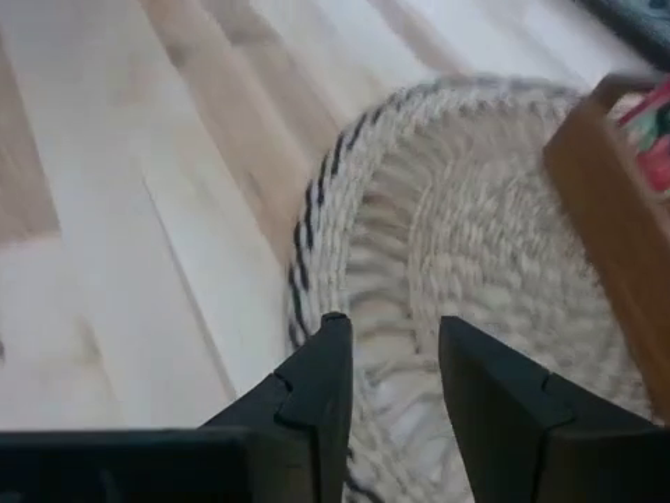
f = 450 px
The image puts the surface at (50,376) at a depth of 18.5cm.
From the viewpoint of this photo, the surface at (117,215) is 23.1cm away.
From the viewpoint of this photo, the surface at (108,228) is 22.6cm away.
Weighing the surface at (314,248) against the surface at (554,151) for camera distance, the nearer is the surface at (314,248).
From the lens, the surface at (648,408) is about 21.1cm away.
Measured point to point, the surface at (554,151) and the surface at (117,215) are 26.1cm apart.
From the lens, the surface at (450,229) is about 25.3cm away.
